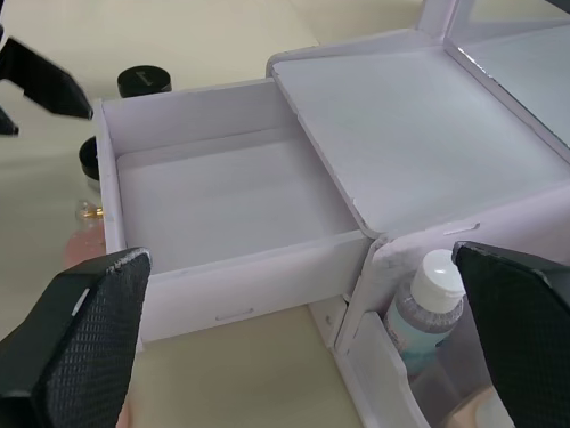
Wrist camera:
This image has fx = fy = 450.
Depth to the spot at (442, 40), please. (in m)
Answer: 0.326
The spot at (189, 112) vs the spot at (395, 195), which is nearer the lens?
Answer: spot at (395, 195)
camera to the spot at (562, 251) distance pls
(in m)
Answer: 0.269
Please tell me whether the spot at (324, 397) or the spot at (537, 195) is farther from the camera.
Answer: spot at (324, 397)
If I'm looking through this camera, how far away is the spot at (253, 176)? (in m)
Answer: 0.286
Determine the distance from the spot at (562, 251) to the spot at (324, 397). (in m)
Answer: 0.165
